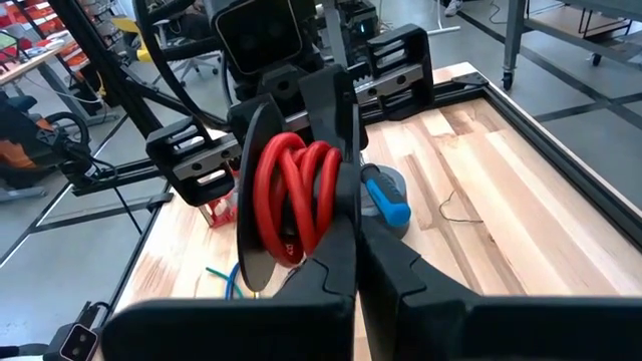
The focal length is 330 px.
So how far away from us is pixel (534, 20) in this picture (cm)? Estimated at 176.0cm.
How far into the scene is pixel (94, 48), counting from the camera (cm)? Close to 59.9cm.
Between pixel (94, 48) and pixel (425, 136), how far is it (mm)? The distance is about 656mm.
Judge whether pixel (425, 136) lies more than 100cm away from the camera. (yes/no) no
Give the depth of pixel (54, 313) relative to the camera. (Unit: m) About 1.612m from the camera.
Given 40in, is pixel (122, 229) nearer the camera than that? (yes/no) no
